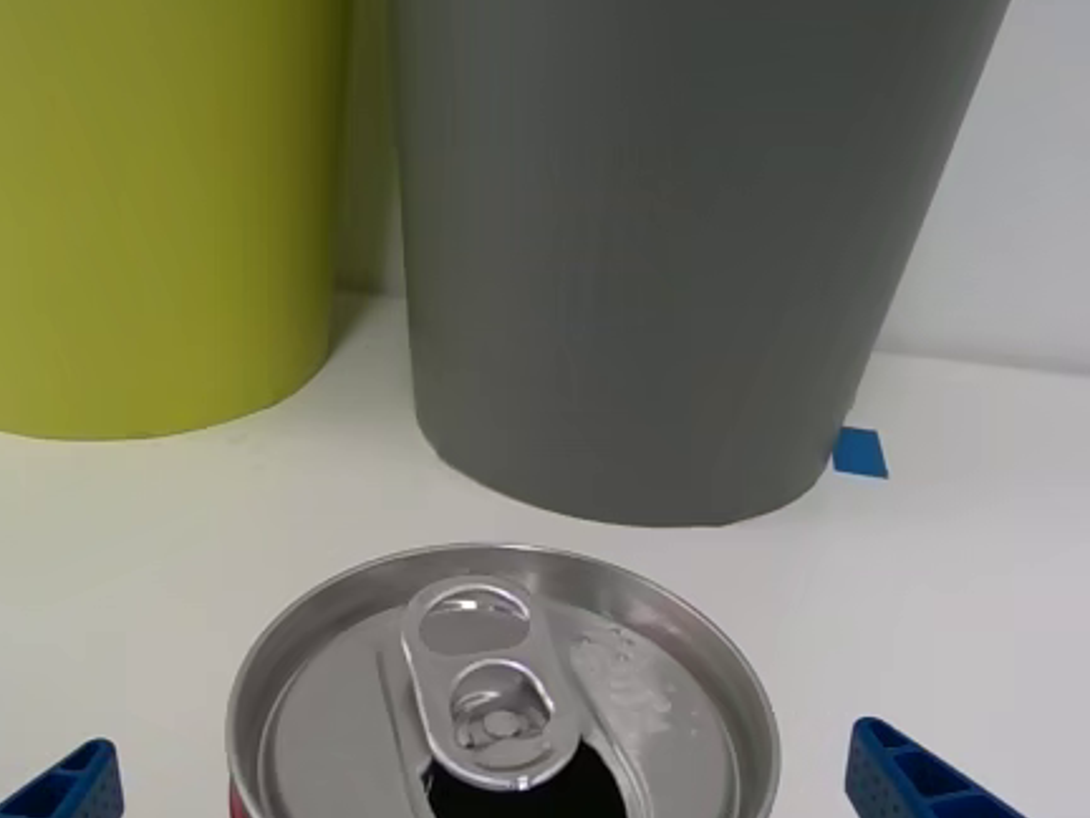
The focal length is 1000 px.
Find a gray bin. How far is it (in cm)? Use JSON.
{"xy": [679, 46], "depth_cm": 23.5}
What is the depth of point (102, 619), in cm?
26.2
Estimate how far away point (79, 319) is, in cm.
31.9
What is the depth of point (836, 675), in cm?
25.9
